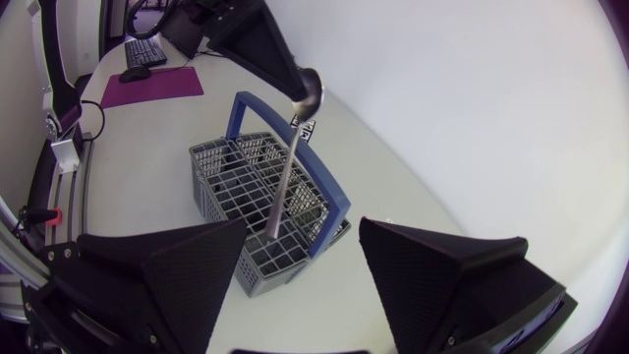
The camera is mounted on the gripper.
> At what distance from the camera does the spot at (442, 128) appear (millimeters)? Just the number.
606
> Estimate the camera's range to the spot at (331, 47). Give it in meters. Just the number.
0.90
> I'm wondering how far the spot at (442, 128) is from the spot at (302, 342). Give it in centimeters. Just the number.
68
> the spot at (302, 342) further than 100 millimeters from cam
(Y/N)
Y
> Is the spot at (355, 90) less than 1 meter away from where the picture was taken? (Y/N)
Y
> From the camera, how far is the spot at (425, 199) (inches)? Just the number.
25
